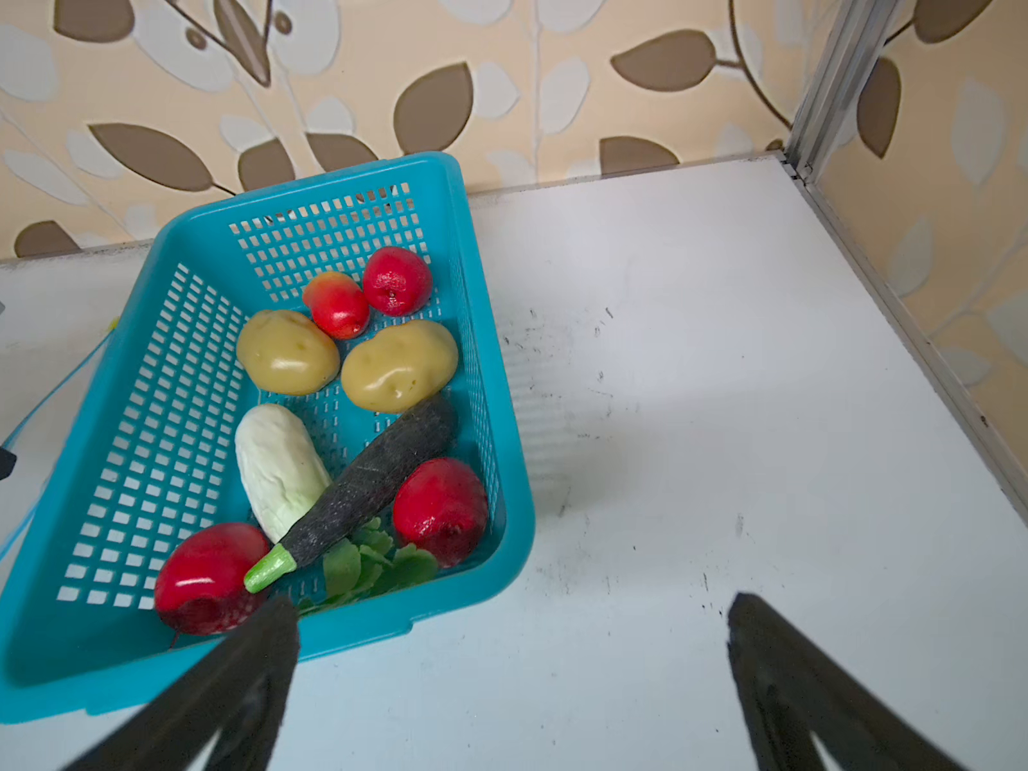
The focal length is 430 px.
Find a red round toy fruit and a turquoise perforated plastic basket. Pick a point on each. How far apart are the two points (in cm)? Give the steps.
Red round toy fruit: pixel (441, 507), depth ≈ 25.5 cm
Turquoise perforated plastic basket: pixel (145, 483), depth ≈ 28.0 cm
Difference across the image ≈ 19.6 cm
Depth difference = 28.0 − 25.5 = 2.5 cm
Distance = √(difference across the image² + depth difference²) = √(19.6² + 2.5²) = 19.8 cm
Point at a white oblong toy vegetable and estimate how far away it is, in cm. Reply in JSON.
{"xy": [286, 480], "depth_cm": 28.7}
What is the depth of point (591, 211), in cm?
48.3
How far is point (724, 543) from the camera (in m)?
0.28
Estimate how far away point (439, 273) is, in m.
0.44
